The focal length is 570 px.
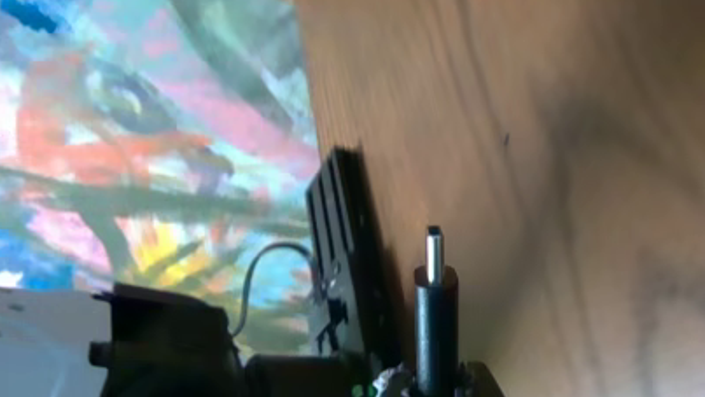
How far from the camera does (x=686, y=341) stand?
18.5cm

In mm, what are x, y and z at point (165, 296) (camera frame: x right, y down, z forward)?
(-95, 51, 305)

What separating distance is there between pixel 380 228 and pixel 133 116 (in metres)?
0.594

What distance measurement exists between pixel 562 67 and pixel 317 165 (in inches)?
28.84

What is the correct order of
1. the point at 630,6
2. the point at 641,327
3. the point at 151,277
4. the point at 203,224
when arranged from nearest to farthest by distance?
1. the point at 641,327
2. the point at 630,6
3. the point at 203,224
4. the point at 151,277

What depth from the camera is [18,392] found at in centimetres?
23.8

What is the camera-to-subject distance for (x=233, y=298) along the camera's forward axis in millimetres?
1248

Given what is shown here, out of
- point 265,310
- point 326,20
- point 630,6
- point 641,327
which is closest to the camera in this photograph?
point 641,327

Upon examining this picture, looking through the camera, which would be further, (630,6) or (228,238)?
(228,238)

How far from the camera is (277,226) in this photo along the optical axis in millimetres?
1090

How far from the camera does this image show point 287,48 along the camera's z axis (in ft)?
2.664

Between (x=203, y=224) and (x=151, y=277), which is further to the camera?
(x=151, y=277)

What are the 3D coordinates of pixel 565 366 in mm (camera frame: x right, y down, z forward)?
(91, 72, 232)

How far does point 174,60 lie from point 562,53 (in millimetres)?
653

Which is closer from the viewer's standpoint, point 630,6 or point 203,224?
point 630,6

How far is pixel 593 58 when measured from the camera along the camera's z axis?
248 mm

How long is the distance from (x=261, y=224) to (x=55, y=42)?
0.447m

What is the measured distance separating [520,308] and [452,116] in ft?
0.438

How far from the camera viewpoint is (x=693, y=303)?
185 millimetres

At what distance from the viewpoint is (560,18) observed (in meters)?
0.274

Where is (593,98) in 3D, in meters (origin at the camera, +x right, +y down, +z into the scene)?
(0.108, -0.045, 0.244)

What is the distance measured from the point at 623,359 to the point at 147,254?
1.033 meters

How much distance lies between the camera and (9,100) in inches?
32.85
